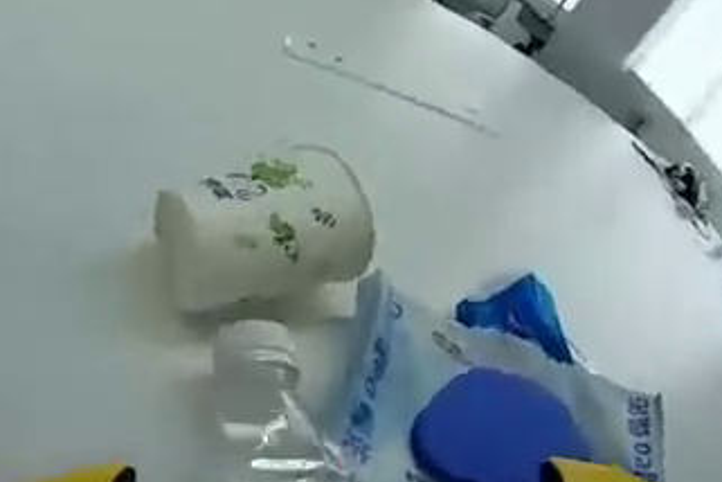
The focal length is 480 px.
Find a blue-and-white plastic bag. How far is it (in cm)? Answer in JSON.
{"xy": [405, 350], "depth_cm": 23.6}
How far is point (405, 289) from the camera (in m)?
0.291
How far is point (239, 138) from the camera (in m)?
0.304
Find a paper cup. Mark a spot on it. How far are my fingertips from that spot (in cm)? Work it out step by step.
Where the fingertips would meet: pixel (329, 443), depth ≈ 12.4 cm
Paper cup: pixel (275, 226), depth ≈ 18.9 cm
Forward = object depth - fingertip depth = 18.9 - 12.4 = 6.5 cm
Right of the fingertips ≈ -2.3 cm
Down from the fingertips ≈ -6.4 cm
Total distance = sqrt(forward^2 + right^2 + down^2) = sqrt(6.5^2 + (-2.3)^2 + (-6.4)^2) = 9.4 cm
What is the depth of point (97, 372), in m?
0.169
